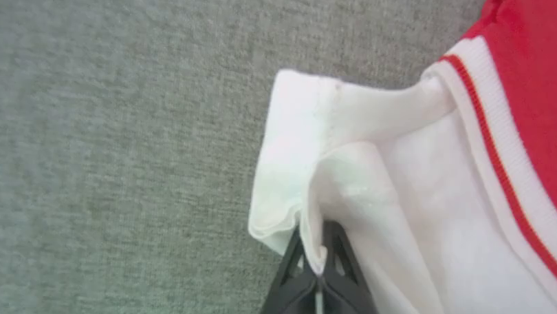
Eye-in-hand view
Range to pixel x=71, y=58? 3.9 inches
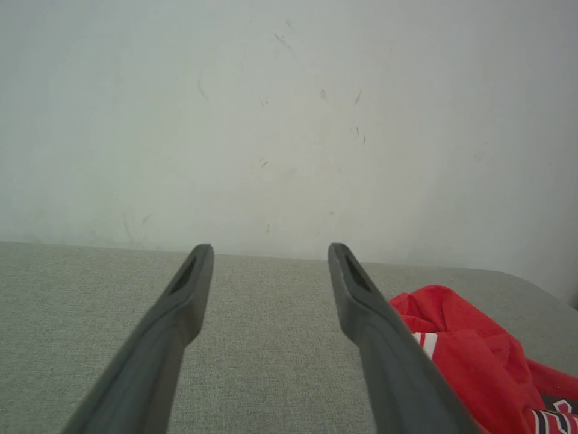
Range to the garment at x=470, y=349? 10.3 inches
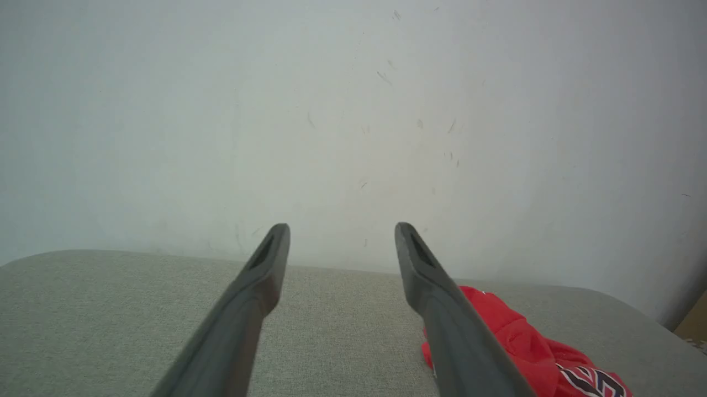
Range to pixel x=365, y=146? 20.2 inches
